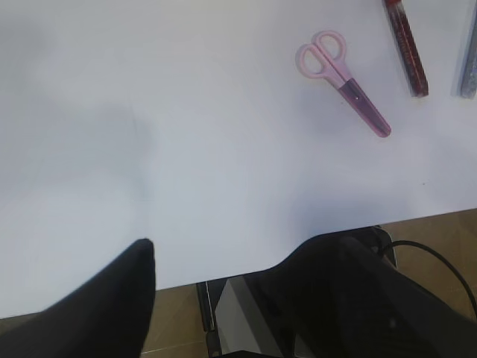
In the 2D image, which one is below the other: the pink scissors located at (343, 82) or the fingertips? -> The fingertips.
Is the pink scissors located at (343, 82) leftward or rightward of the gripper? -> Right.
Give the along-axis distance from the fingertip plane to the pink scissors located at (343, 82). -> Roughly 278mm.
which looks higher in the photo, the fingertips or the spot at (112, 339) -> The fingertips.
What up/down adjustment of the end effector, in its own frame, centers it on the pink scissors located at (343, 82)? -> 19mm up.
